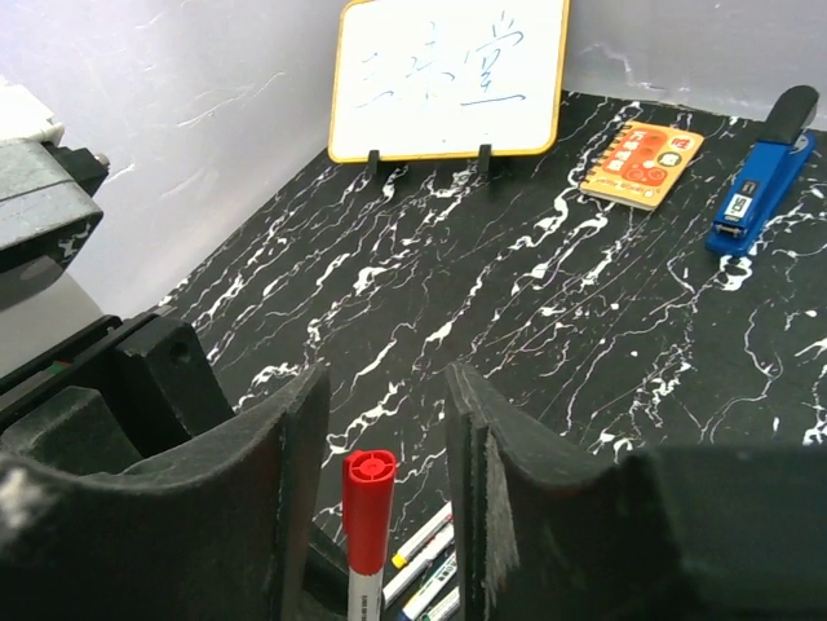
Could you tell me whether the red pen cap would fit into a gap 3 centimetres wide? Reply YES or NO.
YES
Can you tell how far the red pen cap is from the camera?
It's roughly 12.2 centimetres from the lens.
